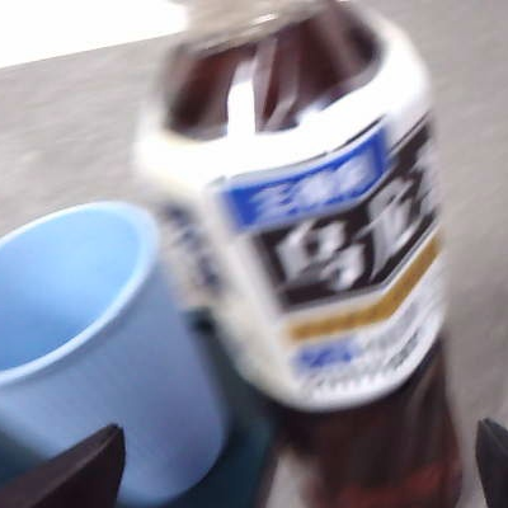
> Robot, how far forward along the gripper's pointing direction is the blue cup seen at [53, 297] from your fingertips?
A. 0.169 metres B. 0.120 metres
B.
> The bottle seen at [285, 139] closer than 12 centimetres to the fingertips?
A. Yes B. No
A.
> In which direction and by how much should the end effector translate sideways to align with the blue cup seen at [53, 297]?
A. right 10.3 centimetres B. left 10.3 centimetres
B.
